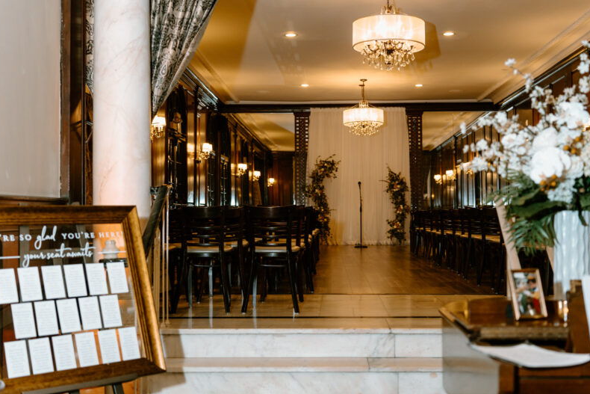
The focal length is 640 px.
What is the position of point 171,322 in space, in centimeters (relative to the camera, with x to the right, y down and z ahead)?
(-89, 91, 466)

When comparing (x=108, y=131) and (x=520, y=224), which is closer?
(x=520, y=224)

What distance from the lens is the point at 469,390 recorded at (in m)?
2.11

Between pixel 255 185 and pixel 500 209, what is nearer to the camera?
pixel 500 209

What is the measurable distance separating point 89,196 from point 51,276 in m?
1.87

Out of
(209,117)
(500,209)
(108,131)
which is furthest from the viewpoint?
(209,117)

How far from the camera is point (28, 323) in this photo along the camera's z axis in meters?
2.23

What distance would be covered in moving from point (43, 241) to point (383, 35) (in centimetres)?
485

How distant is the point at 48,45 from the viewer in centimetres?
373

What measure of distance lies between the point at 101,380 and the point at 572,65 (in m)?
9.26

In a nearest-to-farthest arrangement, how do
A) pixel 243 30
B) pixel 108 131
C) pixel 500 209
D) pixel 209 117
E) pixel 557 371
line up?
pixel 557 371 → pixel 500 209 → pixel 108 131 → pixel 243 30 → pixel 209 117

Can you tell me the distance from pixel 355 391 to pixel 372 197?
1173 cm

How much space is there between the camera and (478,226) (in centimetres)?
747

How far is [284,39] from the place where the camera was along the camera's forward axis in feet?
31.9

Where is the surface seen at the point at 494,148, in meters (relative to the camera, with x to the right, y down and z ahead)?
(0.76, -0.19, 2.43)

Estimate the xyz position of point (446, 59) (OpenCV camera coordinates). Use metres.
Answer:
(2.58, -2.35, 10.89)

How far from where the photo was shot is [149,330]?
2469 millimetres

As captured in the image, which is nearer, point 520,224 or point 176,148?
point 520,224

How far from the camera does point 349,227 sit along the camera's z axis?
1537 cm

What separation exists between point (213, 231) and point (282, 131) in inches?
621

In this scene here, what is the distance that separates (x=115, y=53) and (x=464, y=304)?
251cm

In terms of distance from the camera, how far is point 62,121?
3891mm

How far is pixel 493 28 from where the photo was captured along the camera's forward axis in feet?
30.3
